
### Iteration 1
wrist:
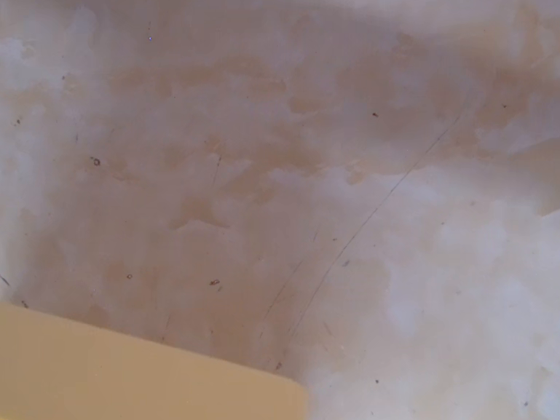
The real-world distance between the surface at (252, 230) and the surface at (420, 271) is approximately 0.071 metres.
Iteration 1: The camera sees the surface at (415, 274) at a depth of 0.192 metres.

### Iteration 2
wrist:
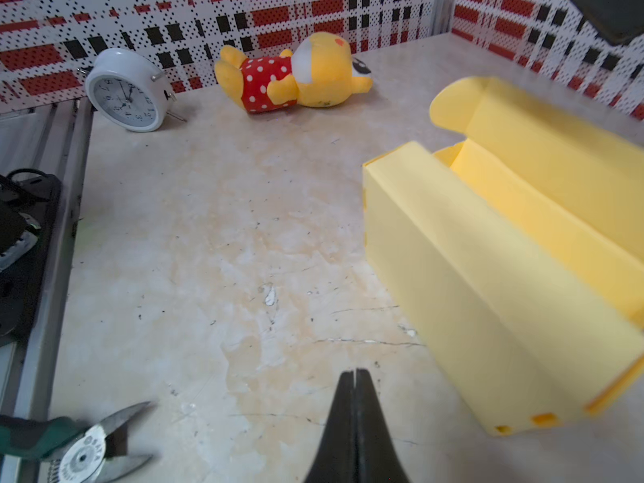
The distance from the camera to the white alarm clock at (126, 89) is 0.370 metres.

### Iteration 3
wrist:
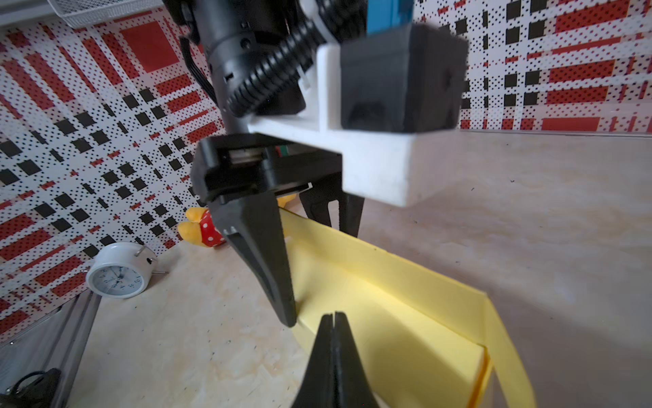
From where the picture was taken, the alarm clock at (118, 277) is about 0.380 metres away.
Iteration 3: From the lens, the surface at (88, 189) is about 0.450 metres away.

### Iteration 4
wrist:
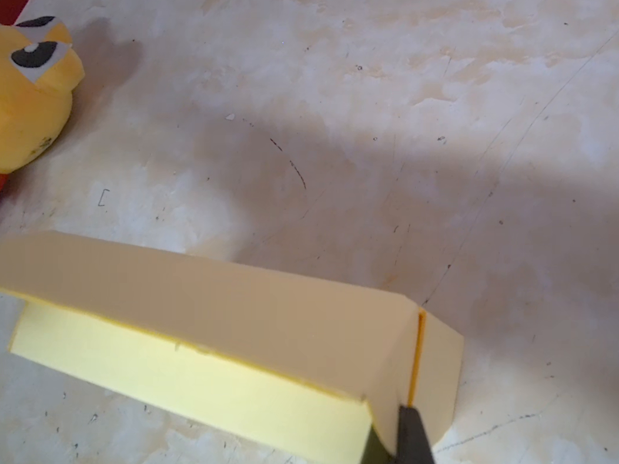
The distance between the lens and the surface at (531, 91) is 0.198 metres.
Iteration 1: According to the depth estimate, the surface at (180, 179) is 0.218 metres from the camera.
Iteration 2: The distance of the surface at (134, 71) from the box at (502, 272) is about 0.441 metres.
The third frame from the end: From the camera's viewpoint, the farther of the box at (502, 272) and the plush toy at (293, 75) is the plush toy.
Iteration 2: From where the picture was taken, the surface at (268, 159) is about 0.348 metres away.
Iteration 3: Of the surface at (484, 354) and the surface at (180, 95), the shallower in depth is the surface at (484, 354).
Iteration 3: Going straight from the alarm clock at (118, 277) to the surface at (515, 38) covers 0.756 metres.
